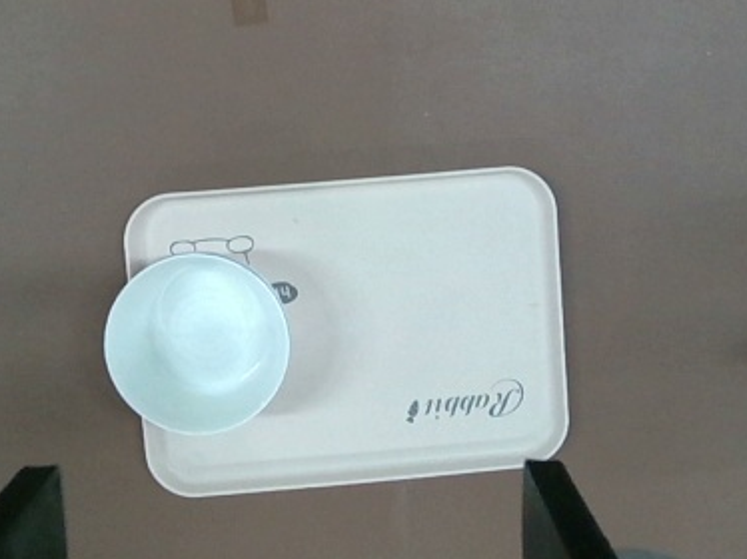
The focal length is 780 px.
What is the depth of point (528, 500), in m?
0.145
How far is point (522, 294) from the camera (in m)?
0.561
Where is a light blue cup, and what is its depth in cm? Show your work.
Location: (194, 330)
Edge pixels: (104, 344), (288, 344)
Apparent size = 288 − 104 = 184 px
True size ≈ 11.9 cm
Distance = focal length × true size / apparent size = 780 × 11.9 / 184 = 50.4 cm
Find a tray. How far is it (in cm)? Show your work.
Location: (416, 284)
Edge pixels: (336, 182), (359, 481)
Apparent size = √((359 − 336)² + (481 − 182)²) = 300 px
True size ≈ 21.9 cm
Distance = focal length × true size / apparent size = 780 × 21.9 / 300 = 56.9 cm
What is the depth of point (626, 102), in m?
0.556
